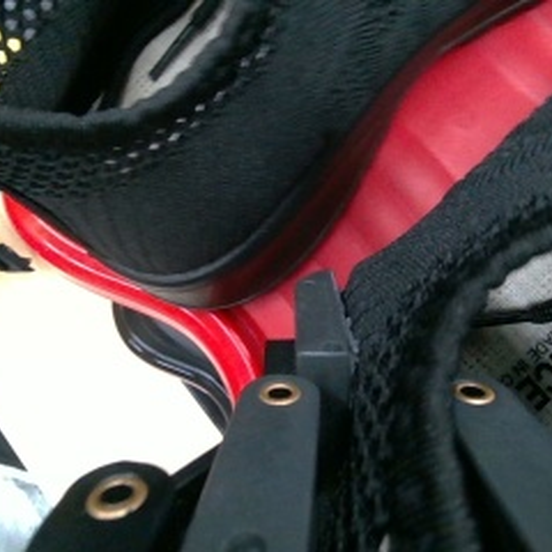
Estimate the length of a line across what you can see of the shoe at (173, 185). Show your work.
Actual size: about 8.1 cm
Opposite edges: (173, 40), (173, 302)
Size in the image = 302 - 40 = 262 px
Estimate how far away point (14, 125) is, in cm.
7.8
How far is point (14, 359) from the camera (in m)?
0.467
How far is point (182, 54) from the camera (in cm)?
15.3
